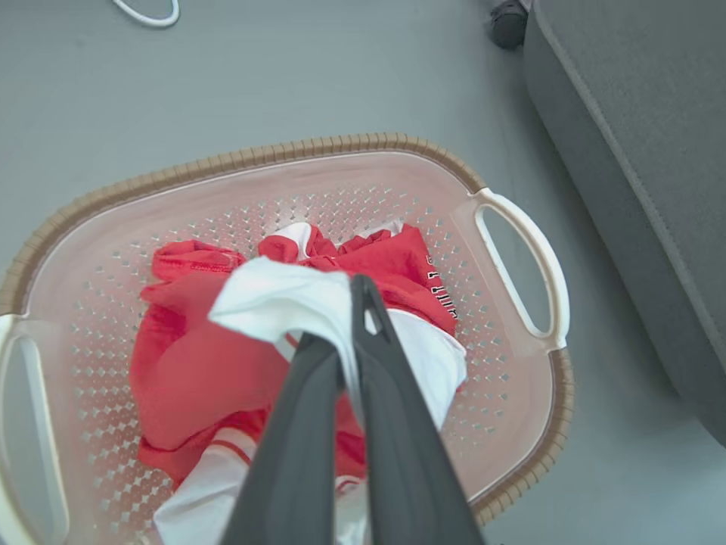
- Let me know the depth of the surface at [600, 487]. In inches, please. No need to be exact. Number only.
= 14
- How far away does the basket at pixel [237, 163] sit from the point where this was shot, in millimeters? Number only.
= 222
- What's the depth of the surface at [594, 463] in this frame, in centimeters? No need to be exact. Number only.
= 37
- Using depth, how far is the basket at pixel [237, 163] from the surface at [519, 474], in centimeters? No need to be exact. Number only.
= 24
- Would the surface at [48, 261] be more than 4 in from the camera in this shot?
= Yes
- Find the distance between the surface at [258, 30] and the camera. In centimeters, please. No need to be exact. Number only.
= 45
